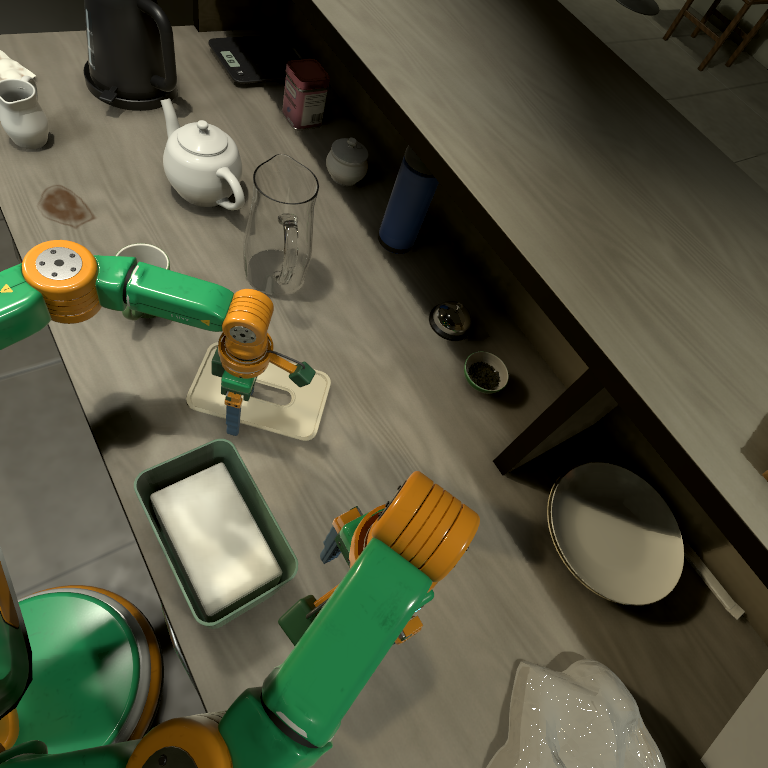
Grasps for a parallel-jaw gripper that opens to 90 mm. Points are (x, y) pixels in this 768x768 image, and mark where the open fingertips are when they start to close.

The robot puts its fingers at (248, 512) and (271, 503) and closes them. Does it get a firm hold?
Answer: Yes

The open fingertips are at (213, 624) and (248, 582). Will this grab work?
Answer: No

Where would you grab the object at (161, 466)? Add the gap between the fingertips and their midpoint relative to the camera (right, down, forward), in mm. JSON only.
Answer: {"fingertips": [[234, 498], [264, 480]], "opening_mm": 45, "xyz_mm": [-172, 135, 719]}

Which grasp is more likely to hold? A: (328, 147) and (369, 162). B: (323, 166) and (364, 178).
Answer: A

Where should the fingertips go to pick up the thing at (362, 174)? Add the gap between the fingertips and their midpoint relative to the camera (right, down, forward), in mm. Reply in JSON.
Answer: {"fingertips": [[327, 148], [369, 160]], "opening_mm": 90, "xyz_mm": [-73, -476, 1161]}

